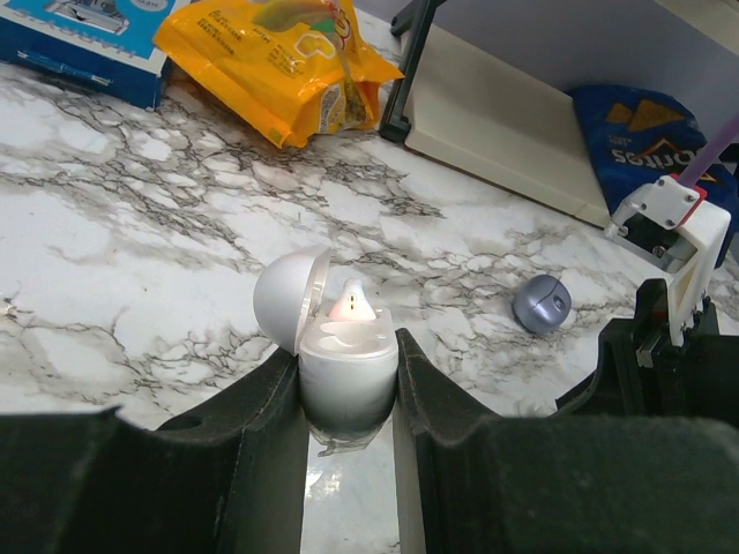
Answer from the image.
Who's closer to the camera, the point at (126,240) or the point at (244,413)? Answer: The point at (244,413).
The point at (301,189) and the point at (470,142): which one is nearer to the camera? Answer: The point at (301,189).
Which of these is closer to the viewer: the point at (222,143) or the point at (157,473)? Answer: The point at (157,473).
I'd like the distance from the camera to the point at (622,397). (Unit: m) Answer: 0.233 metres.
What is the direct line distance between the point at (222,143) and the point at (301,189)? (Unit: m) Answer: 0.073 metres.
How far apart, point to point, are the point at (157,473) and the point at (470,142)? (Unit: m) Answer: 0.485 metres.
